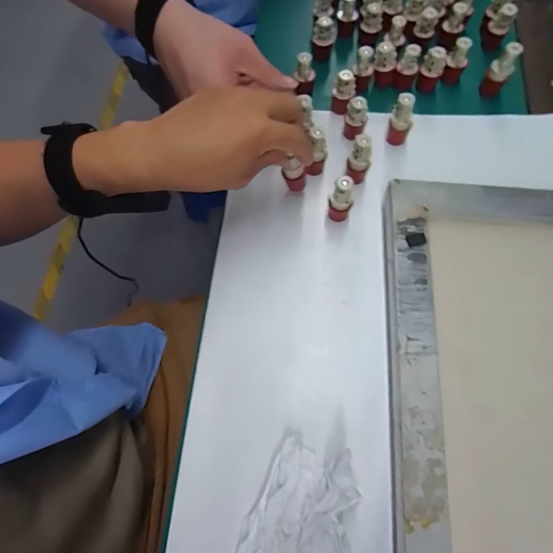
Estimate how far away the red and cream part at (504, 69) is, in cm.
38.1
